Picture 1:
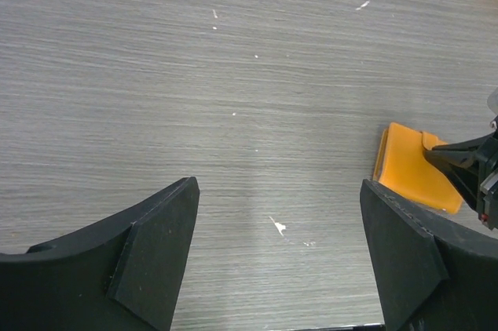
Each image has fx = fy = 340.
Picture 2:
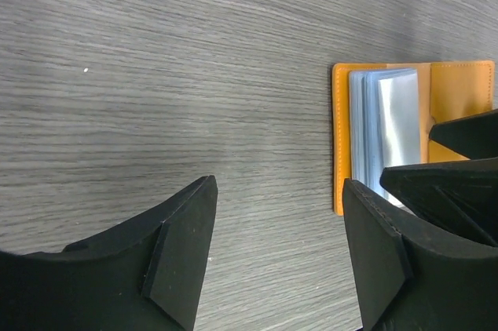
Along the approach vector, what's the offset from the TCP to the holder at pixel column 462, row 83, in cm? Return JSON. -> {"value_cm": 13.1}
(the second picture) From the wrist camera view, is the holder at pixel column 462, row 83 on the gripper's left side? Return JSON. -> {"value": false}
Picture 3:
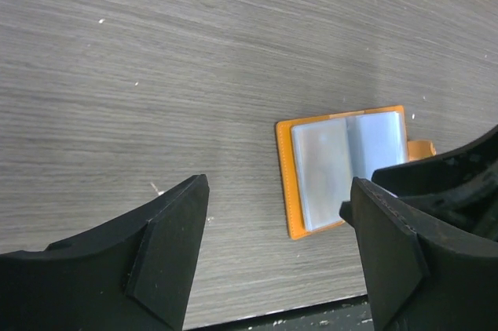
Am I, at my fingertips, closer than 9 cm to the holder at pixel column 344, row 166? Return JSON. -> {"value": false}
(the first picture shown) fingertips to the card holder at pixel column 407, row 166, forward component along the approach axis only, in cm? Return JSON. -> {"value_cm": 13.6}
